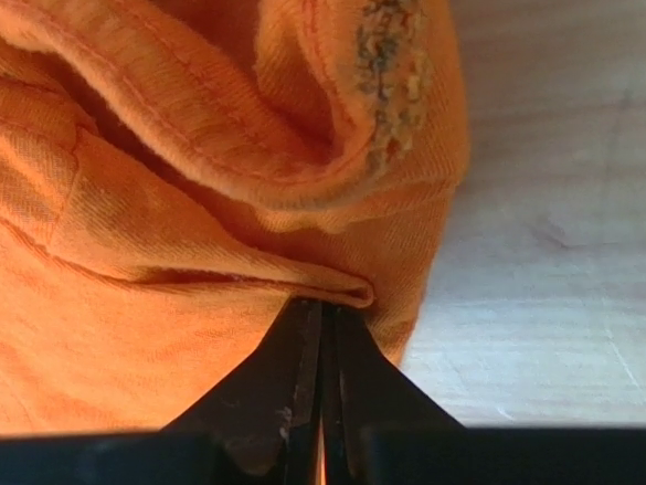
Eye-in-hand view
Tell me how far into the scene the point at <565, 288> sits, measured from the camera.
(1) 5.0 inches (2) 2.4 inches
(1)

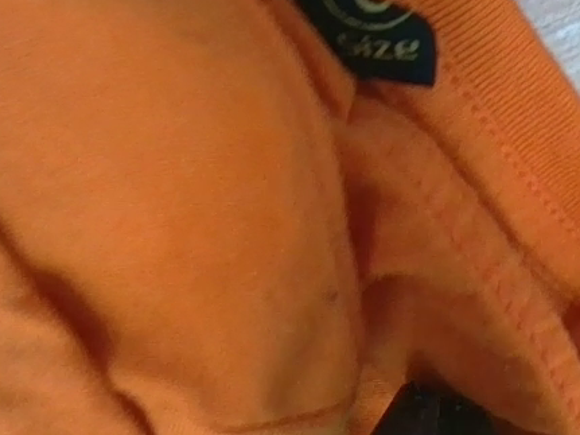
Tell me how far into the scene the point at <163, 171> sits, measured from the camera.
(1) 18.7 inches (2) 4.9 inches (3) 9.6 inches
(2)

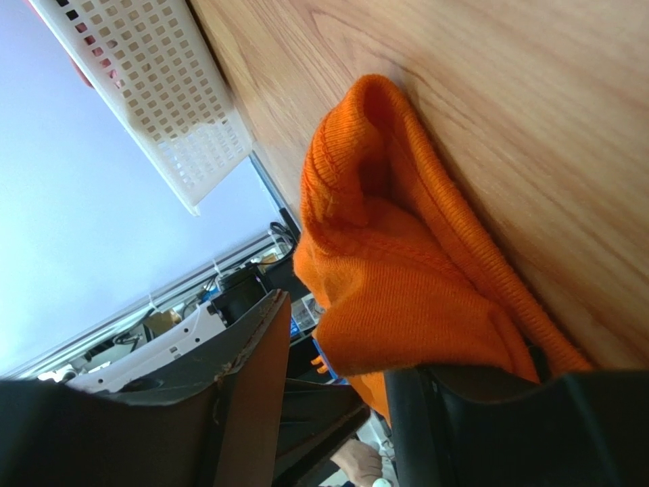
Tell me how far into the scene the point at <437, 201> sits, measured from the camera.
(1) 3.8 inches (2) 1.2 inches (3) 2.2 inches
(1)

